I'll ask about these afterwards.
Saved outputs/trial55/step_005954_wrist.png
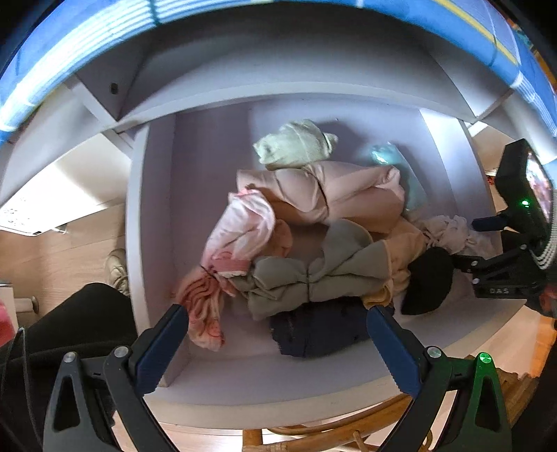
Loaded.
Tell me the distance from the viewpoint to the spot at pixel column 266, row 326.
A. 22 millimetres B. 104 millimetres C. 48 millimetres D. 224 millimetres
D. 224 millimetres
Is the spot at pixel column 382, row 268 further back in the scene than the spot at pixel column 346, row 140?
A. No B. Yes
A. No
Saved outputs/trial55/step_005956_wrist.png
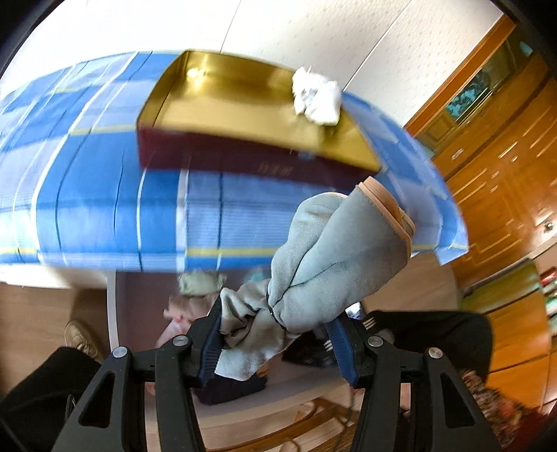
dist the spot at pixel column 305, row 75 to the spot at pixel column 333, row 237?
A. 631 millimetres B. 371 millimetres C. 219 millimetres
B. 371 millimetres
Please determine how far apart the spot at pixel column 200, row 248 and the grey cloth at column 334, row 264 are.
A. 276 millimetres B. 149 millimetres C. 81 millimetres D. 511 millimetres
B. 149 millimetres
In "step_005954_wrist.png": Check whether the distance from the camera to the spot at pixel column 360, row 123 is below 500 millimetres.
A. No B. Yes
B. Yes
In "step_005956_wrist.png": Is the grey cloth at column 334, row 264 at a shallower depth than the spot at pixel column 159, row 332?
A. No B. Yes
B. Yes
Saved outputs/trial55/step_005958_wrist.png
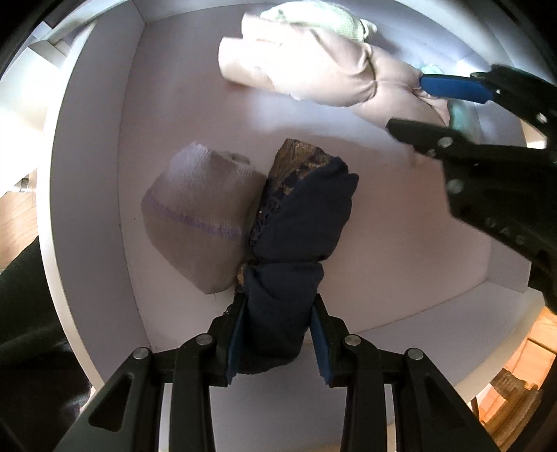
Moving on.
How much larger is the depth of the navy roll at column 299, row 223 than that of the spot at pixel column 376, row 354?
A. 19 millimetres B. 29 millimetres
B. 29 millimetres
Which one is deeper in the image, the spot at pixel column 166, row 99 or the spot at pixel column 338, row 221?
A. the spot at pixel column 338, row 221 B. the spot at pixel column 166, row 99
B. the spot at pixel column 166, row 99
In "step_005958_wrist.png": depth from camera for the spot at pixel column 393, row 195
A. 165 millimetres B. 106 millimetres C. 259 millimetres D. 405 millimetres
A. 165 millimetres
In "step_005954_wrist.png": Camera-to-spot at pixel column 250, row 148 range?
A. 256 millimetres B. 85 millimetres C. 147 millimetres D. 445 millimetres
A. 256 millimetres
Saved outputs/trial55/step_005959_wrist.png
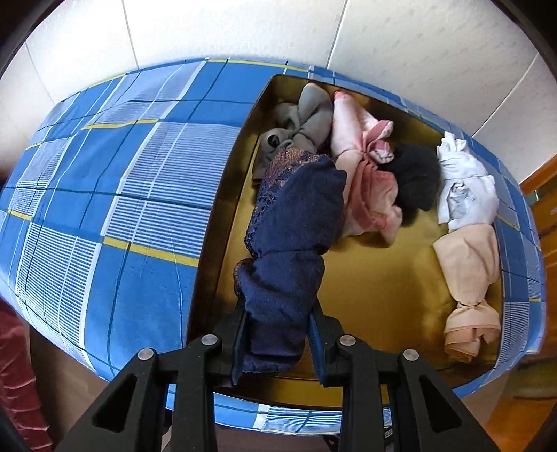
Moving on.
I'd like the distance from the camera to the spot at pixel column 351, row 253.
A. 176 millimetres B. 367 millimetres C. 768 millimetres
A. 176 millimetres
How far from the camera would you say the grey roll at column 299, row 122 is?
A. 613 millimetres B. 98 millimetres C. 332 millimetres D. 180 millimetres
D. 180 millimetres
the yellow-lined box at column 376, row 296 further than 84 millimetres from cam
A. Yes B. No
A. Yes
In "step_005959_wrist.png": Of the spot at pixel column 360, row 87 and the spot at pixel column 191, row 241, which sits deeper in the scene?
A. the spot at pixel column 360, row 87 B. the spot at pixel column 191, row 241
A. the spot at pixel column 360, row 87
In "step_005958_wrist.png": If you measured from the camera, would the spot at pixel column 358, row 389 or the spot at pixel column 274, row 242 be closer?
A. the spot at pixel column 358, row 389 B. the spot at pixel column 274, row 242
A. the spot at pixel column 358, row 389
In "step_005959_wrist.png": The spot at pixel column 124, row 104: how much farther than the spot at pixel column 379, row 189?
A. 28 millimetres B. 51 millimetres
B. 51 millimetres
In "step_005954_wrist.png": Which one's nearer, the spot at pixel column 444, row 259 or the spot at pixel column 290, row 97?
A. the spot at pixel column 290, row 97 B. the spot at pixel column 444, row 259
B. the spot at pixel column 444, row 259
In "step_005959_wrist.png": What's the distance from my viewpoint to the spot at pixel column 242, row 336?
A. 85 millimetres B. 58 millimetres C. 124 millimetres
A. 85 millimetres
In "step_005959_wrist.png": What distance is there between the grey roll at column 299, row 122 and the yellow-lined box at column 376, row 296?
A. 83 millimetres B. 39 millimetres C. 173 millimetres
C. 173 millimetres
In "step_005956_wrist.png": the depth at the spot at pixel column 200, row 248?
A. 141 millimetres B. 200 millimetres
B. 200 millimetres
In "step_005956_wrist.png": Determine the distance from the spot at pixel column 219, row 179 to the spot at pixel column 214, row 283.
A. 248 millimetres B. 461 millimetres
A. 248 millimetres
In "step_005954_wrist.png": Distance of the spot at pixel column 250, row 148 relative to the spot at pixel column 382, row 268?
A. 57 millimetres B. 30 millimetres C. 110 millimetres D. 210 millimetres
D. 210 millimetres
